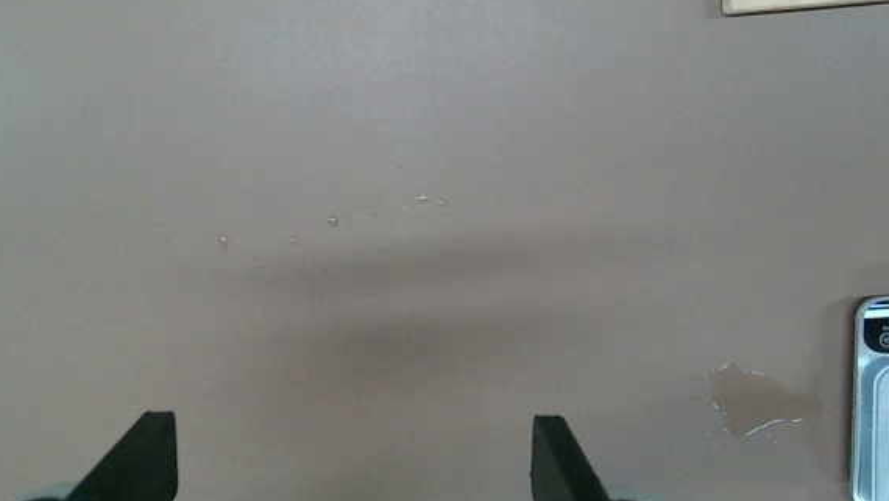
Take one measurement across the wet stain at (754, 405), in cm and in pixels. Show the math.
Real size ≈ 8.6 cm
Edges: (714, 394), (802, 419)
Size in the image = √((802 - 714)² + (419 - 394)²) = 91 px
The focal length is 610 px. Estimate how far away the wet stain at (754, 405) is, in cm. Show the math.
Depth = focal length × real size / size in the image = 610 × 8.6 / 91 = 57.6 cm
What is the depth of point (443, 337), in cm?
56.1
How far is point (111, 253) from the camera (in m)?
0.562
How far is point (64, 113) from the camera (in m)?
0.544
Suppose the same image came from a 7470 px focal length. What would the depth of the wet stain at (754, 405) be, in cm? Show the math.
Depth = focal length × real size / size in the image = 7470 × 8.6 / 91 = 706.0 cm
